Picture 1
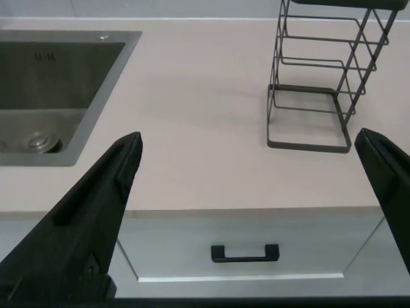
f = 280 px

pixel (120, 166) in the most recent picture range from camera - 10.6 centimetres
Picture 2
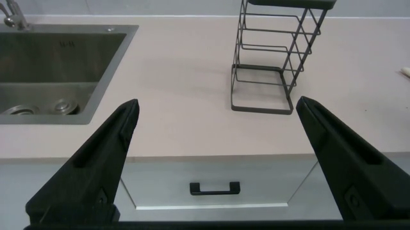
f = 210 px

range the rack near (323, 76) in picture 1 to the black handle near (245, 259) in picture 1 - 35.0 centimetres
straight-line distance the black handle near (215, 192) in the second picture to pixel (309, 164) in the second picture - 17.9 centimetres
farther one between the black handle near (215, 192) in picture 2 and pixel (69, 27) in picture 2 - pixel (69, 27) in picture 2
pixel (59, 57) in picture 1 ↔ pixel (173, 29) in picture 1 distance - 26.2 centimetres
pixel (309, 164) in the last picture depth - 36.2 centimetres
